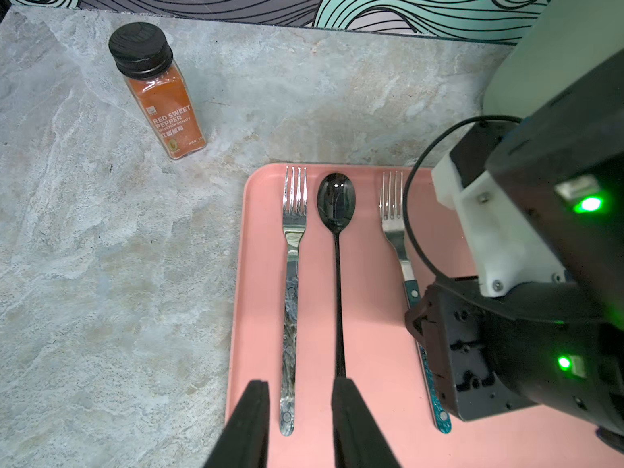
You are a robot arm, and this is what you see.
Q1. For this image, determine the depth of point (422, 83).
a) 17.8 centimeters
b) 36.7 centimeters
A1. b) 36.7 centimeters

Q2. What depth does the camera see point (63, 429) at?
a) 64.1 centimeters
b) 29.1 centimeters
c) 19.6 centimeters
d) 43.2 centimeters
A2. c) 19.6 centimeters

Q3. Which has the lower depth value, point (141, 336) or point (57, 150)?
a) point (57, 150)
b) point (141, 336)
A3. b) point (141, 336)

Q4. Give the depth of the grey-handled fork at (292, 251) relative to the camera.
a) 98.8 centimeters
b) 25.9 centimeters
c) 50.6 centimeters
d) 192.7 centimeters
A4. b) 25.9 centimeters

